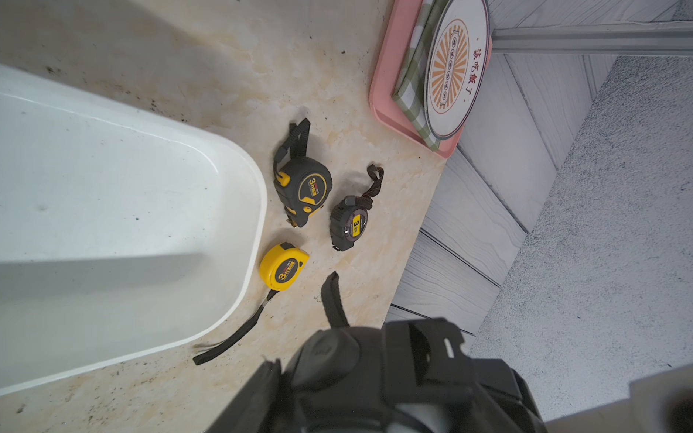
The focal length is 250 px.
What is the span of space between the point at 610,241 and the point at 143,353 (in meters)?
0.69

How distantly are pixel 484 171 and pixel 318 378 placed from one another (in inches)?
23.01

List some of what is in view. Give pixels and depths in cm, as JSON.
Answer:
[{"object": "black-and-yellow tape measure", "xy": [302, 190], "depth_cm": 28.1}, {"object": "pink tray", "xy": [382, 94], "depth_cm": 34.2}, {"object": "black tape measure", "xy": [351, 224], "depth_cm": 35.8}]

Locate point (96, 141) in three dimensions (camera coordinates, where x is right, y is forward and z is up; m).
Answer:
(-0.173, 0.180, 0.048)

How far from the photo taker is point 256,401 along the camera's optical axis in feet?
0.23

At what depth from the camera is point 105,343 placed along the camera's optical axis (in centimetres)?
18.4

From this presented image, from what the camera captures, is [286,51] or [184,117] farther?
[286,51]

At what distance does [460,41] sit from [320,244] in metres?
0.36

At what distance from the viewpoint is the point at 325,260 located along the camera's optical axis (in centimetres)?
40.8

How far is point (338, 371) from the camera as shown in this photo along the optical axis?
2.92 inches

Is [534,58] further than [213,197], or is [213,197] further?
[534,58]

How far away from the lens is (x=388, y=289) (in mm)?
621

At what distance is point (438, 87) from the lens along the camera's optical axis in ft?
1.28

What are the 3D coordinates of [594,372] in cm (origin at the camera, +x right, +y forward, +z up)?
(47.4, 44.4, -27.9)

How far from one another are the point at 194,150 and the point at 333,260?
259 mm

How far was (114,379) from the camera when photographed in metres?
0.24

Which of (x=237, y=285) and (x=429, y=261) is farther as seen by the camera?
(x=429, y=261)

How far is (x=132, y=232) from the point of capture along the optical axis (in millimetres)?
212
